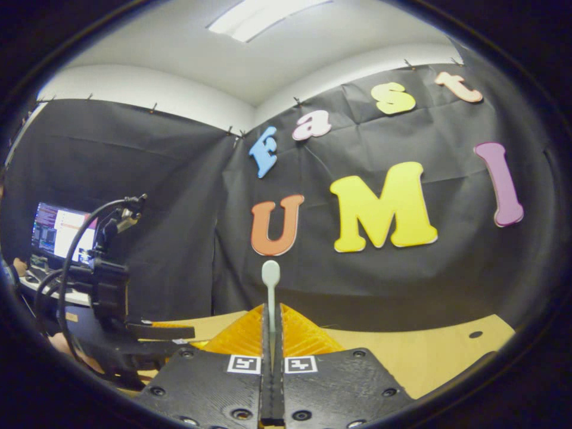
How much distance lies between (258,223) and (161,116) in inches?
50.89

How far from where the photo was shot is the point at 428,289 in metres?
0.404

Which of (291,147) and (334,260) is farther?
(291,147)

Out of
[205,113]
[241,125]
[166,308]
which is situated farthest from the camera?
[241,125]

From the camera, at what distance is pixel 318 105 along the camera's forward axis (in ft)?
3.299

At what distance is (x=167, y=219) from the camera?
1033mm

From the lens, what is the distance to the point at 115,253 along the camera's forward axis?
28.47 inches

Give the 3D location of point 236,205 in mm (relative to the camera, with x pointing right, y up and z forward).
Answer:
(-333, 71, 1252)

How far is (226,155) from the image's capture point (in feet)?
5.063

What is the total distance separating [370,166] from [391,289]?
51.0 centimetres

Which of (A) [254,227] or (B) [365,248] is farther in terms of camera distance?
(A) [254,227]

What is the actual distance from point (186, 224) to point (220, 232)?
0.244 meters

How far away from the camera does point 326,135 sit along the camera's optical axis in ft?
2.924

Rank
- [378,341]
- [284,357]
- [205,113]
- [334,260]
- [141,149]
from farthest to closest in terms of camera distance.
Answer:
1. [205,113]
2. [141,149]
3. [334,260]
4. [378,341]
5. [284,357]

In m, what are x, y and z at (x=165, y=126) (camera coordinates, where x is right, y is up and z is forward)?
(-0.943, 0.814, 1.137)

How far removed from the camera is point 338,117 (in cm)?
86.8

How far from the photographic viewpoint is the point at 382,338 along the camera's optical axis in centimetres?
42.5

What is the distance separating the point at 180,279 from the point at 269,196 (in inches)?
30.71

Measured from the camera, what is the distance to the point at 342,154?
791 millimetres

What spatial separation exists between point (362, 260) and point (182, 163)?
4.385 ft

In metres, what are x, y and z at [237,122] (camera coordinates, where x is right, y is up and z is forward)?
(-0.581, 1.297, 2.055)

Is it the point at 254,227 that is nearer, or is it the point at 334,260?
the point at 334,260

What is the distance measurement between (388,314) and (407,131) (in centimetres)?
77.0
